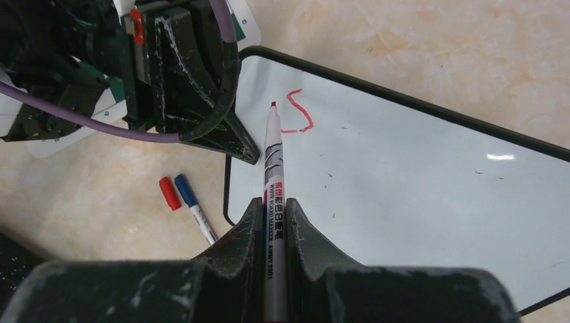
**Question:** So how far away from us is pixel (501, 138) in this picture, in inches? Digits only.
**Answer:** 6.8

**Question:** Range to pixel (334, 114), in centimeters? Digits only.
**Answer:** 20.0

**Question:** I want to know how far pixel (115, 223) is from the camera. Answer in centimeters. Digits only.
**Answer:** 36.4

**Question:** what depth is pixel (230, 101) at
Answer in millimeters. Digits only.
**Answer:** 165

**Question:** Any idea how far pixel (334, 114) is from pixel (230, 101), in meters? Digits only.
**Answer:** 0.074

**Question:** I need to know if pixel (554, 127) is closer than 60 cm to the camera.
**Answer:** yes

